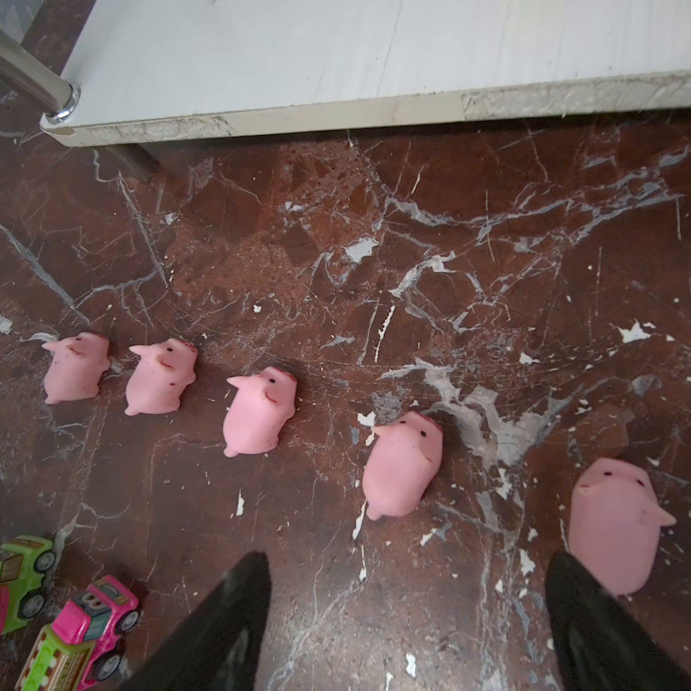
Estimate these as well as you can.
If the pale-pink pig @ column 161, row 378 were moved halfway toward the pink pig @ column 403, row 464, would it then be left of the pink pig @ column 403, row 464 in the camera's view?
yes
Which direction should a lid resting on the pink pig @ column 403, row 464 be shifted in the image to cover the pale-pink pig @ column 161, row 378 instead, left or right?
left
